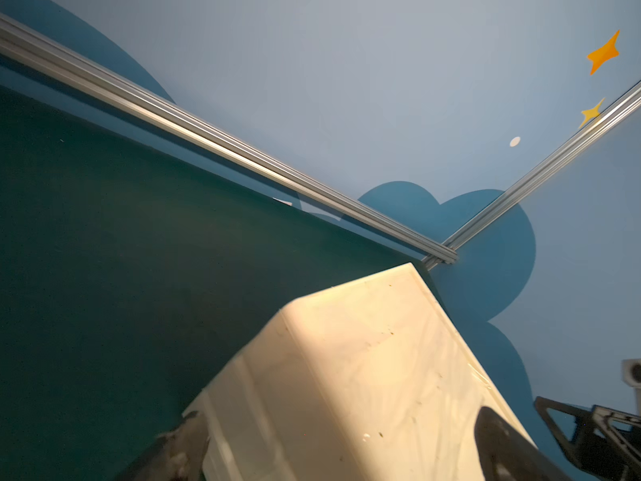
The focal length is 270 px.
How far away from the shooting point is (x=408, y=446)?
0.144m

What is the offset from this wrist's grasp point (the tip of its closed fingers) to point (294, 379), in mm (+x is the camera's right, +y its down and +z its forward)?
(-22, 20, 64)

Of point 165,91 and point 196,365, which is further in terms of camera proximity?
point 165,91

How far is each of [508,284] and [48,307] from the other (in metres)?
0.888

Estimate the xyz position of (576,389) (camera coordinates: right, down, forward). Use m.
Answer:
(0.576, 0.311, 0.538)

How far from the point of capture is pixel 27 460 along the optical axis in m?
0.208

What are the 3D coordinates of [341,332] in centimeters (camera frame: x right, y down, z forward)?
(1.4, 5.6, 16.7)

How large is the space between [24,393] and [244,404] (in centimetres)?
19.2

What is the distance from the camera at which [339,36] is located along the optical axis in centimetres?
43.5

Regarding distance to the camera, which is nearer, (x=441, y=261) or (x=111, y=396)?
(x=111, y=396)

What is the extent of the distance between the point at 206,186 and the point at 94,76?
0.588 feet

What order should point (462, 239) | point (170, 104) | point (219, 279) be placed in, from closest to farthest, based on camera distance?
point (219, 279) → point (170, 104) → point (462, 239)

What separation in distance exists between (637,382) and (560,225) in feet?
1.553

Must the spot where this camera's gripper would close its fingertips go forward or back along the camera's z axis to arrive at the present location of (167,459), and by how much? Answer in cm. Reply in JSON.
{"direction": "back", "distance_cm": 2.1}

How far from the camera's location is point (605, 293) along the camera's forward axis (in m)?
0.548

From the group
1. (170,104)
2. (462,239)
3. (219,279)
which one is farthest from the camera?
(462,239)

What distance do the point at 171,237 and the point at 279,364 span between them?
1.004ft

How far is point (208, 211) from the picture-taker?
46.3 centimetres

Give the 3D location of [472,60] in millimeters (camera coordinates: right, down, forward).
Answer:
(280, -307, 497)

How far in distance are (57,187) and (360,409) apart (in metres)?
0.420

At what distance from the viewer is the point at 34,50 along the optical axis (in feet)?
1.169

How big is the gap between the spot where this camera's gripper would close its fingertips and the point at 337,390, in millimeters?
54

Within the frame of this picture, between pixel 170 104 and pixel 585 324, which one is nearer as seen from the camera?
pixel 170 104

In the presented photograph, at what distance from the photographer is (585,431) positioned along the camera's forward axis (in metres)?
0.287

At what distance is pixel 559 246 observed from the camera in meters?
0.635

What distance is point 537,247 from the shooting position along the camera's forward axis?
67.2 cm

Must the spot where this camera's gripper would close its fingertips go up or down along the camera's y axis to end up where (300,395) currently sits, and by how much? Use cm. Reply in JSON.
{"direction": "down", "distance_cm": 2.7}
